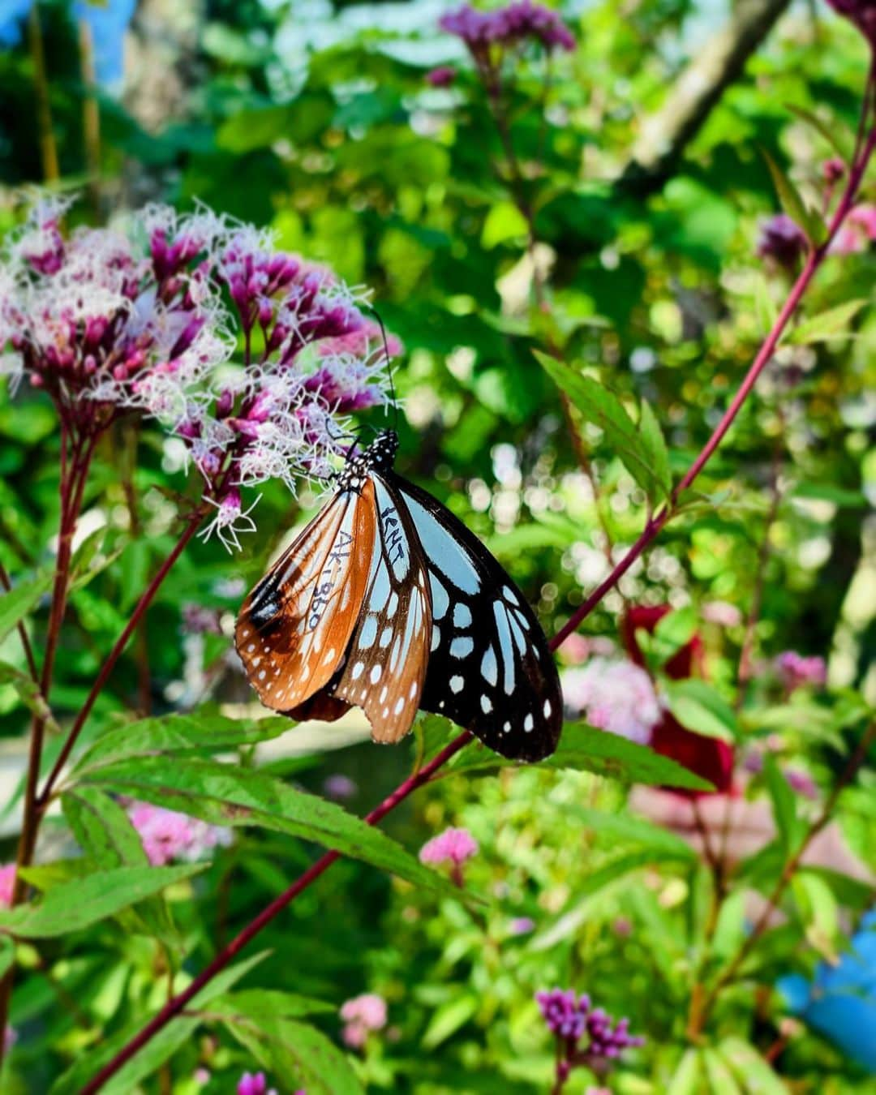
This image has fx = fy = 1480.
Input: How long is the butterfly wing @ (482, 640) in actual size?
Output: 5.3 cm
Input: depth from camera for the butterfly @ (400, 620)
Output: 25.6 cm
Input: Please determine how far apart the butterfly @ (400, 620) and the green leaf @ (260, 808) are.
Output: 4.1 cm
